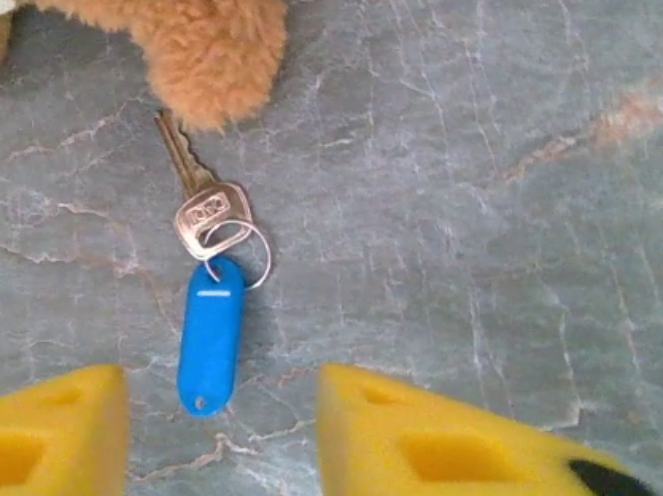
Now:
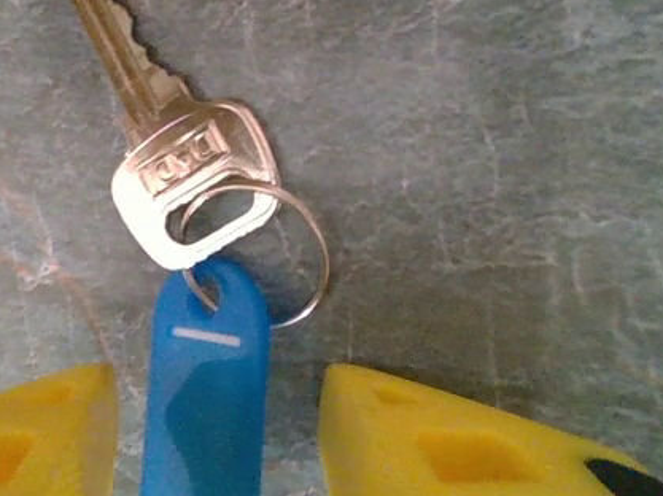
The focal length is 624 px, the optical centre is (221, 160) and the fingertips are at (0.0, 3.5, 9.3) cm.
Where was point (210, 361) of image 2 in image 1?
[214, 306]
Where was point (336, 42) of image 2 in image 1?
[279, 159]
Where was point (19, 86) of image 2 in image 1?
[126, 170]
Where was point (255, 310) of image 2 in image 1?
[237, 280]
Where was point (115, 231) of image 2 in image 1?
[171, 244]
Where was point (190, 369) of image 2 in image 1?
[204, 313]
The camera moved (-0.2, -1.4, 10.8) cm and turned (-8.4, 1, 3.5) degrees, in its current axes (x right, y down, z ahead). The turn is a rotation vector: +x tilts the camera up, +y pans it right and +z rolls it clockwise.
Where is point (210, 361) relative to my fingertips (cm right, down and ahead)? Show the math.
In image 1: (214, 306)
Lens distortion: small
Corrected for the turn = (214, 306) rotated by (8.4, -1, -3.5) degrees = (209, 213)
Disparity in y = 213 - 361 = -148 px
Pixels from centre = 213 - 160 = 53 px
Depth = (focal length * move down - pixels from centre * move ahead) / disparity = (624 * (-1.4) - 53 * 10.8) / (-148) = (-873.6 - 572.4) / (-148) = -1446 / (-148) = 9.8 cm
Right of the camera = (x - centre x) * depth / focal length = (210 - 221) * 9.8 / 624 = -0.2 cm
Down from the camera = (y - centre y) * depth / focal length = (361 - 160) * 9.8 / 624 = 3.2 cm
Offset = (right, down, depth) - fingertips = (-0.2, 3.2, 9.8) - (0.0, 3.5, 9.3) = (-0.2, -0.3, 0.5) cm
Between the fingers? maybe
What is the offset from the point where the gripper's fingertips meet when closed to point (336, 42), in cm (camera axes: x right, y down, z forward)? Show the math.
In image 1: (279, 159)
Lens distortion: small
Corrected for the turn = (279, 159) rotated by (8.4, -1, -3.5) degrees = (266, 64)
Disparity in x = 266 - 336 = -70 px
Pixels from centre = 266 - 221 = 45 px
Depth = (focal length * move right - pixels from centre * move ahead) / disparity = (624 * (-0.2) - 45 * 10.8) / (-70) = (-124.8 - 486) / (-70) = -610.8 / (-70) = 8.7 cm
Right of the camera = (x - centre x) * depth / focal length = (336 - 221) * 8.7 / 624 = 1.6 cm
Down from the camera = (y - centre y) * depth / focal length = (42 - 160) * 8.7 / 624 = -1.6 cm
Offset = (right, down, depth) - fingertips = (1.6, -1.6, 8.7) - (0.0, 3.5, 9.3) = (1.6, -5.1, -0.6) cm
Between the fingers? no
